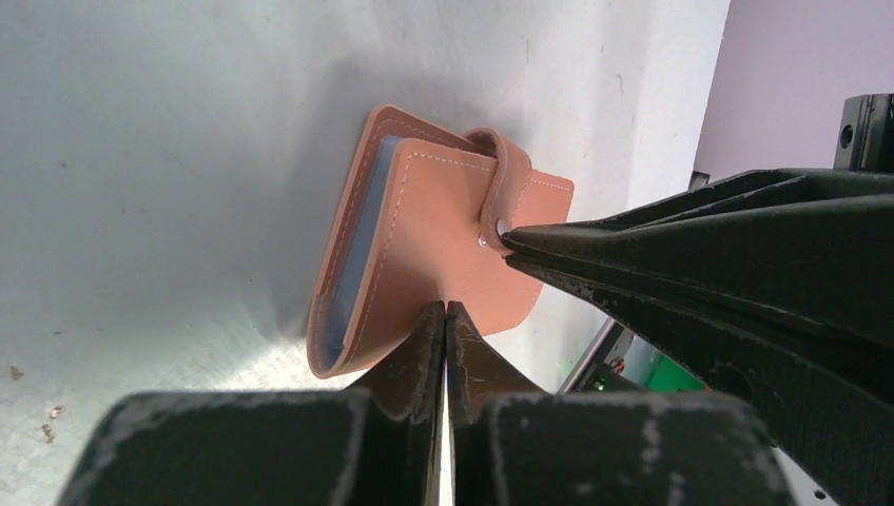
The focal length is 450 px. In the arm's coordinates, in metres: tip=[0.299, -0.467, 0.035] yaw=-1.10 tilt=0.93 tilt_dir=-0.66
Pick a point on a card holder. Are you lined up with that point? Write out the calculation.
Card holder: at (442, 189)
Going straight down, the gripper lands at: (395, 283)
Offset right in the image ~ -0.003 m
Offset up in the image ~ 0.043 m
Image right, in the arm's axes = (cos(yaw), sin(yaw)) = (cos(-1.10), sin(-1.10)) = (0.454, -0.891)
Image up, in the arm's axes = (-sin(yaw), cos(yaw)) = (0.891, 0.454)
Move = offset right * image right + offset up * image up = -0.003 * (0.454, -0.891) + 0.043 * (0.891, 0.454) = (0.037, 0.022) m
Goal = tip + move = (0.299, -0.467) + (0.037, 0.022) = (0.336, -0.445) m
Distance to move = sqrt(0.037**2 + 0.022**2) = 0.043 m
Lined up (within 0.02 m)? 0.043 >= 0.02, so no
